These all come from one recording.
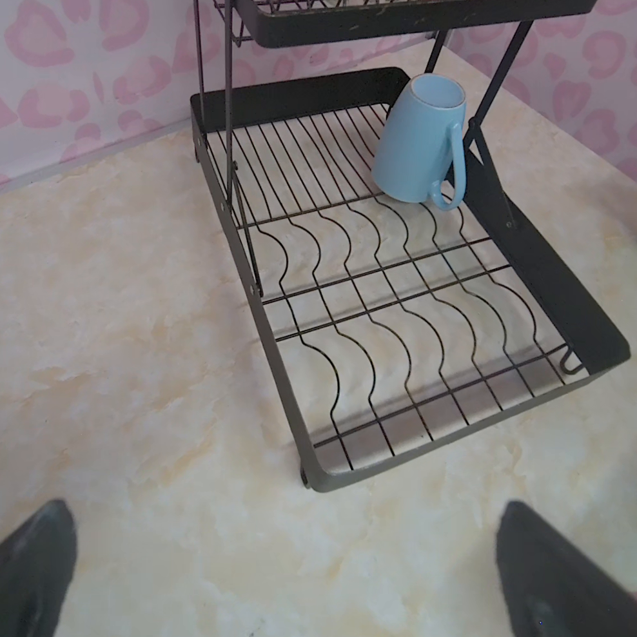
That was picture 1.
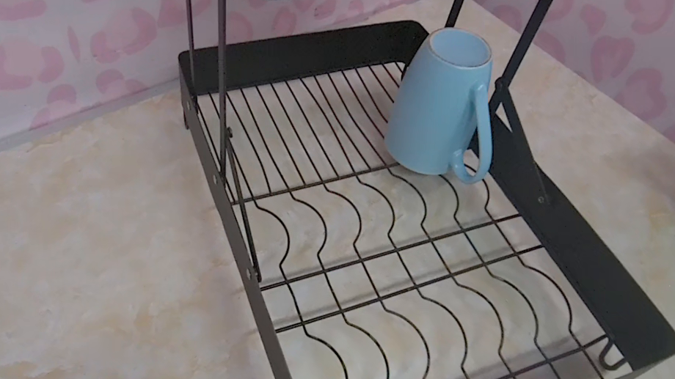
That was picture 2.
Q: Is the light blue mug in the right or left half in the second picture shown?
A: right
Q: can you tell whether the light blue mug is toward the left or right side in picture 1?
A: right
